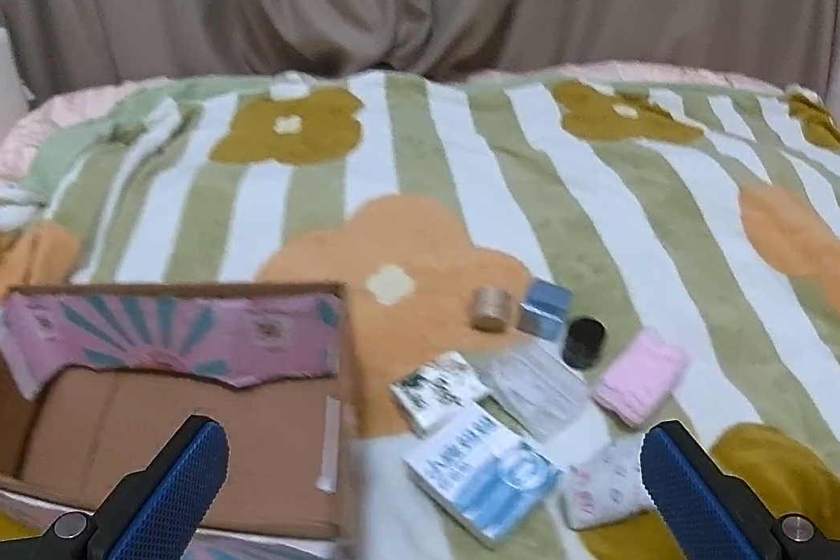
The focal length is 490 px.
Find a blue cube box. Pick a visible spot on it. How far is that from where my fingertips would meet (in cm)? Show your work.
Where the fingertips would meet: pixel (435, 410), depth ≈ 13.1 cm
Blue cube box: pixel (544, 307), depth ≈ 41.6 cm
Ahead = object depth - fingertip depth = 41.6 - 13.1 = 28.5 cm
Right of the fingertips ≈ 9.4 cm
Down from the fingertips ≈ -1.3 cm
Distance = √(ahead² + right² + down²) = √(28.5² + 9.4² + (-1.3)²) = 30.0 cm
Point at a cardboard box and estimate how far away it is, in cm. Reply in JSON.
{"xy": [47, 455], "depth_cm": 30.0}
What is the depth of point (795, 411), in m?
0.34
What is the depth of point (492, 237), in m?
0.52
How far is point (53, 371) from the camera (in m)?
0.35
